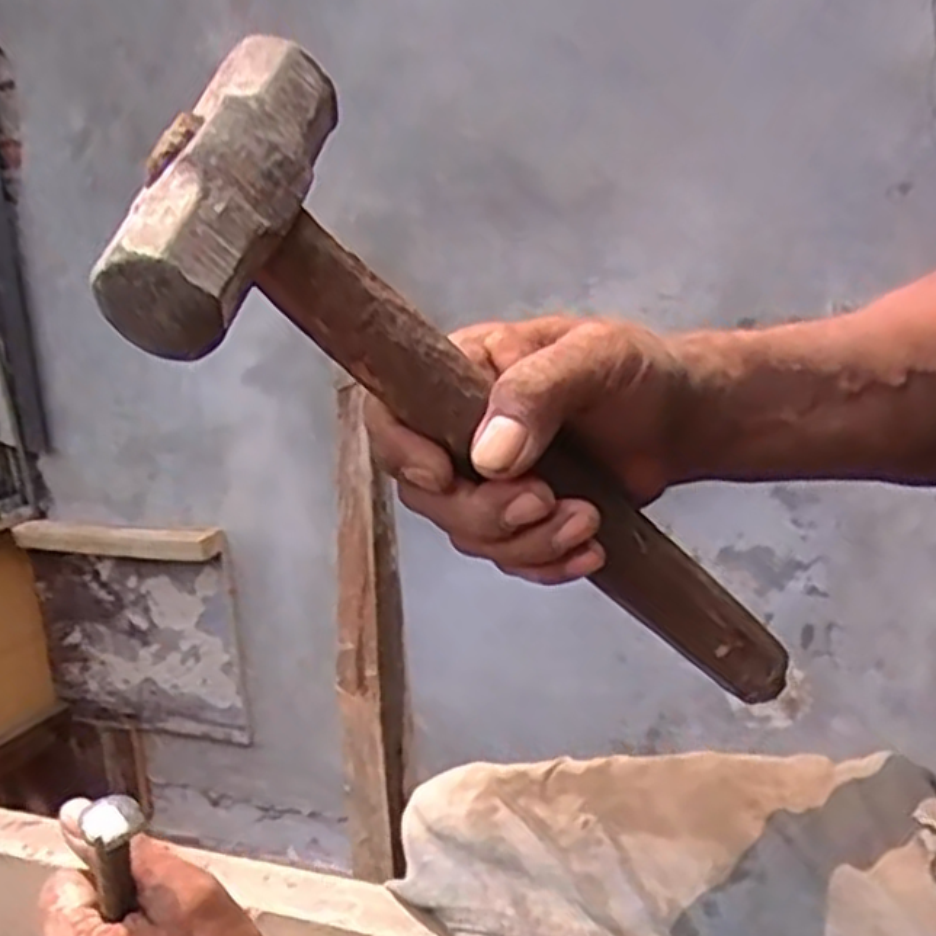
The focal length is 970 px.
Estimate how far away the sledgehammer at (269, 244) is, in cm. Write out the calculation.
Opposite edges: (233, 45), (760, 704)
Actual size across the line of sight ≈ 29.3 cm
Apparent size = √((760 - 233)² + (704 - 45)²) = 844 px
Distance = focal length × actual size / apparent size = 970 × 29.3 / 844 = 33.7 cm
